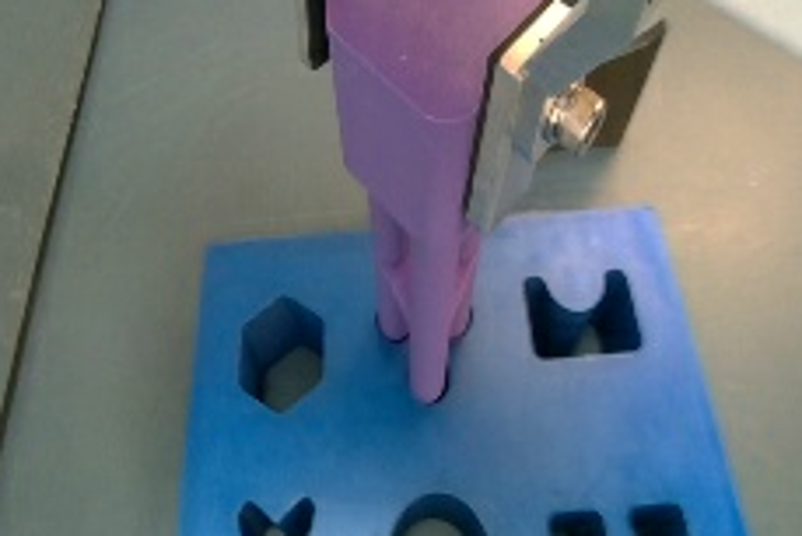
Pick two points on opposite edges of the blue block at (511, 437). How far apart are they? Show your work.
Real size ~ 22.5 cm
Edge pixels: (190, 437), (716, 437)
Size in pixels = 716 - 190 = 526 px
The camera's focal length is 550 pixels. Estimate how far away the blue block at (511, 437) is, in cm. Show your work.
Depth = focal length * real size / size in pixels = 550 * 22.5 / 526 = 23.5 cm
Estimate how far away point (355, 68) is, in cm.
14.7
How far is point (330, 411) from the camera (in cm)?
24.2
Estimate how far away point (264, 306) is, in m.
0.26
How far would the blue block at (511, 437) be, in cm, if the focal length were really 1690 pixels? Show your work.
Depth = focal length * real size / size in pixels = 1690 * 22.5 / 526 = 72.3 cm
